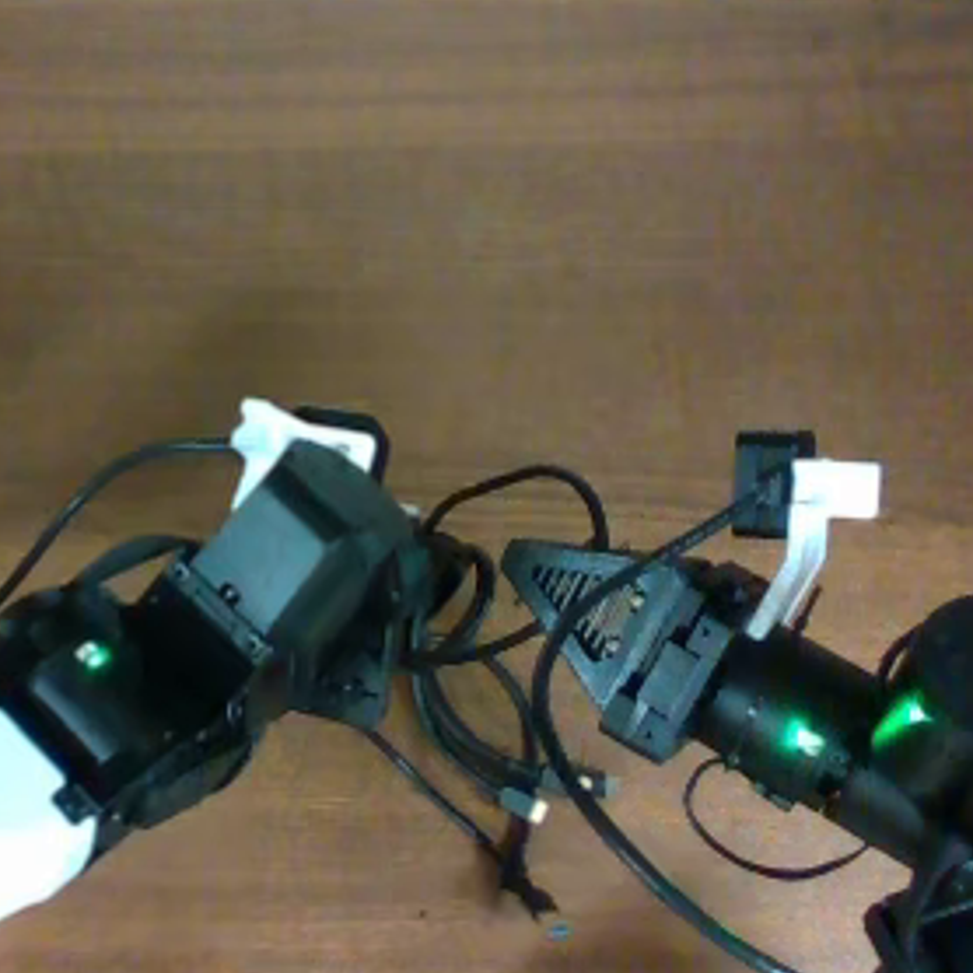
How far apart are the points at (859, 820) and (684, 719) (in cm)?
7.4
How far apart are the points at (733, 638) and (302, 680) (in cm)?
16.5
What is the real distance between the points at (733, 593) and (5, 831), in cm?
30.4
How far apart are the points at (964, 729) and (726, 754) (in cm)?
11.8
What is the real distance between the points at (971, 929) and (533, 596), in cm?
20.1
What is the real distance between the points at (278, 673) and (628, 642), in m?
0.14
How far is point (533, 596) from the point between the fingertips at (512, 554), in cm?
2.1
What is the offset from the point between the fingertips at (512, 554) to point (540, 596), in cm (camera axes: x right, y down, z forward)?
0.9, 1.7, -1.2
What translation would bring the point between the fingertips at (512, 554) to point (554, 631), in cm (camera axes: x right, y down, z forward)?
1.4, 3.0, -1.7
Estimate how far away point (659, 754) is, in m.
0.59
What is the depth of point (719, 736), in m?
0.61
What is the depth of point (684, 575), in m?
0.61
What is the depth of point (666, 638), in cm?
61.6
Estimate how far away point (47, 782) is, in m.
0.50
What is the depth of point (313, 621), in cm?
57.2
